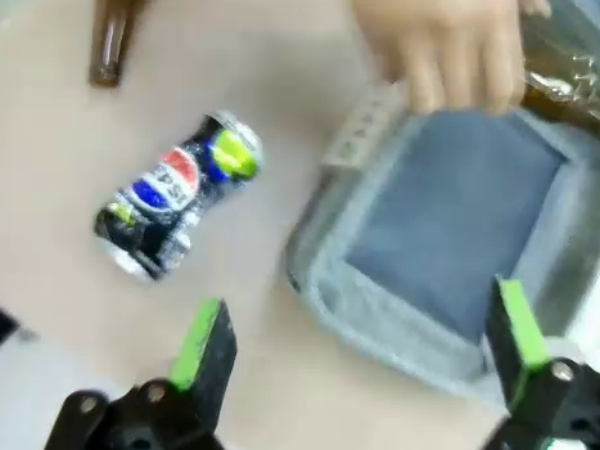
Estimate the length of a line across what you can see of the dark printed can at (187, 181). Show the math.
Physical span ~ 12.5 cm
Edge pixels: (117, 261), (239, 122)
Apparent span = sqrt((239 - 117)**2 + (261 - 122)**2) = 185 px
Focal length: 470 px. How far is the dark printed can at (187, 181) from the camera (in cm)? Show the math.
Depth = focal length * physical span / apparent span = 470 * 12.5 / 185 = 31.8 cm
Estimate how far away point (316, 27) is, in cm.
38.8
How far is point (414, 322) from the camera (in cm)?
35.7
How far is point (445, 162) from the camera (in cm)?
38.5
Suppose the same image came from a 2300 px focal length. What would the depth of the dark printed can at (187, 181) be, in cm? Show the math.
Depth = focal length * physical span / apparent span = 2300 * 12.5 / 185 = 155.4 cm
